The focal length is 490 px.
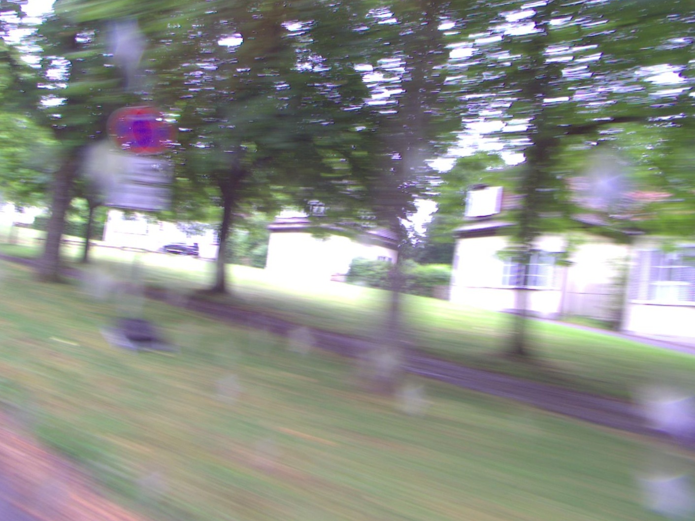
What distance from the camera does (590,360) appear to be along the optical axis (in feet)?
33.6

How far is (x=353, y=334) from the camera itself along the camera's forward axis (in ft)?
33.9

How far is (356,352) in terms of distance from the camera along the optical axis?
8.04 m

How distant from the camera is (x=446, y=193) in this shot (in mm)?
14570

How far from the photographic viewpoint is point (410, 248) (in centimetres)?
518

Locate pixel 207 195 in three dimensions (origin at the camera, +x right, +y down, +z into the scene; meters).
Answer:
(-5.42, -2.42, 18.60)

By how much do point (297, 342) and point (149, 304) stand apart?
3.79 meters

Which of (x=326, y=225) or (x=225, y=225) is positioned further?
(x=326, y=225)

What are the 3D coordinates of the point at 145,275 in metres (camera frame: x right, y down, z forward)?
(-8.32, 0.57, 19.51)

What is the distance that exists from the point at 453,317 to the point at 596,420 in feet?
33.8

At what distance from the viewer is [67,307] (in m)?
8.18

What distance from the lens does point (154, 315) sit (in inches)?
347

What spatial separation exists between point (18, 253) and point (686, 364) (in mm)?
25720

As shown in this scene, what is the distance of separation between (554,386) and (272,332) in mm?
4760

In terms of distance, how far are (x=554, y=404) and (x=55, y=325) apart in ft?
22.2

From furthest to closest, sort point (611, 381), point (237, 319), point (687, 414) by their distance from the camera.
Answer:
point (237, 319), point (611, 381), point (687, 414)

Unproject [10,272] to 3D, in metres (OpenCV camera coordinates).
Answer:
(-8.88, 0.29, 12.26)

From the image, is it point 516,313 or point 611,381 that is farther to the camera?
point 516,313

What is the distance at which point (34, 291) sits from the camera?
30.6 feet

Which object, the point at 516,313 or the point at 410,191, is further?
the point at 516,313

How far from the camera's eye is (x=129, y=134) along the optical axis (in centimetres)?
626

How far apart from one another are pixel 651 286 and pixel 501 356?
1150 centimetres

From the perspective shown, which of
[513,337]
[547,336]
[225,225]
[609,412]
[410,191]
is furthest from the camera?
[225,225]
